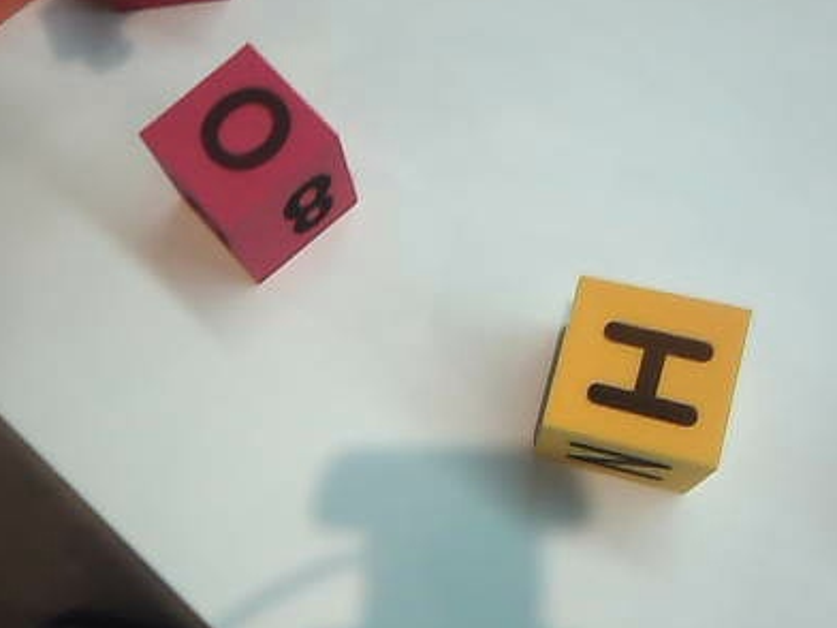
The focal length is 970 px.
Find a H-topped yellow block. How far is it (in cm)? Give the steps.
Position in the image: (645, 364)
Endpoints: (621, 474), (661, 292)
Span in the image = sqrt((661 - 621)^2 + (474 - 292)^2) = 186 px
True span: about 5.8 cm
Depth = focal length * true span / span in the image = 970 * 5.8 / 186 = 30.2 cm
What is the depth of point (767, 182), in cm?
33.9
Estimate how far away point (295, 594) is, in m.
0.33
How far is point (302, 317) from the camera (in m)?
0.35
